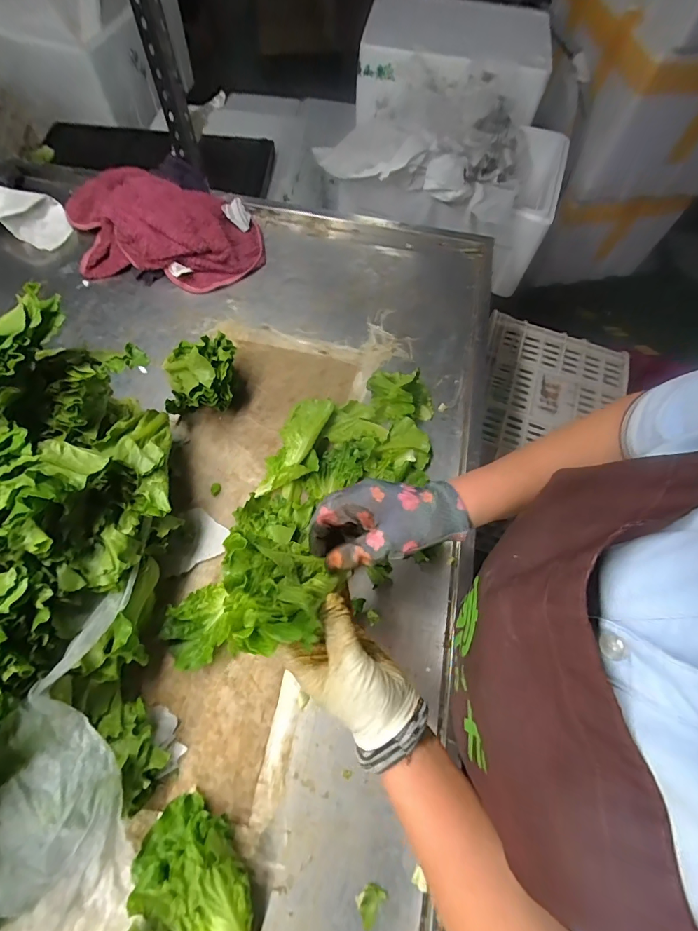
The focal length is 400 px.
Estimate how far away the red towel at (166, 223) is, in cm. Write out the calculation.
Endpoints: (66, 216), (264, 240)
Physical size ≈ 31.0 cm
Apparent size = sqrt((264 - 66)^2 + (240 - 216)^2) = 199 px
Distance from the camera = focal length * physical size / apparent size = 400 * 31.0 / 199 = 62.3 cm
